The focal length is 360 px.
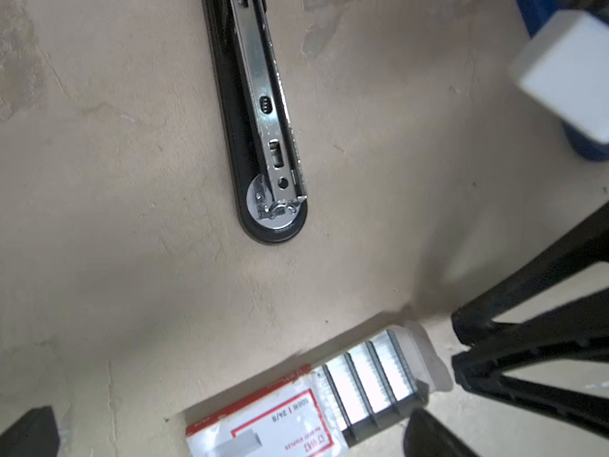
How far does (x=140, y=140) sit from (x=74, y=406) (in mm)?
132

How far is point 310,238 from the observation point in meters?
0.20

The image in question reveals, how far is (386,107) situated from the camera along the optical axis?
0.726 feet

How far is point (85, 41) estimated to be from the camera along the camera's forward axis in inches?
7.11

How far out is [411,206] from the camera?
0.22 meters

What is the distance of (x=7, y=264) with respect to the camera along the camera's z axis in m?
0.16

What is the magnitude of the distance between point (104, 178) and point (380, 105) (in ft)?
0.52

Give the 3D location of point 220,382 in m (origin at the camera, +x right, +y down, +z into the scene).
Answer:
(-0.044, 0.074, 0.180)

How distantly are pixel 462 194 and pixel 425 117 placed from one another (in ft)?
0.15

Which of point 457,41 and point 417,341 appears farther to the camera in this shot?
point 457,41

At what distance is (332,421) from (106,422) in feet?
0.36

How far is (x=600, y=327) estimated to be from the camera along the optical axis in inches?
5.20

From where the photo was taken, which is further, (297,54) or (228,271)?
(297,54)

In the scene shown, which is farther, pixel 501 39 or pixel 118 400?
pixel 501 39

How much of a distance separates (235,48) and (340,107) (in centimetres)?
6.8

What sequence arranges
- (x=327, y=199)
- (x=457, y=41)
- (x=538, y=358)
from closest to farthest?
(x=538, y=358) → (x=327, y=199) → (x=457, y=41)

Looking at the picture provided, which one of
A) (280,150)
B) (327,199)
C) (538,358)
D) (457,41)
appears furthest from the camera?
(457,41)

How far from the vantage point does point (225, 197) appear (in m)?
0.19

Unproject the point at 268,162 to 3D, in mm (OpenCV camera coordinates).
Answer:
(-18, -29, 167)

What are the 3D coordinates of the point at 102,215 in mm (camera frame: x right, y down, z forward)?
(-107, -6, 173)

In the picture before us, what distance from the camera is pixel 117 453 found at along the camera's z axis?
0.16 metres

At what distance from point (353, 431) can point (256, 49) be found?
18.6cm

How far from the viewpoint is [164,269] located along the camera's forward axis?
179 millimetres
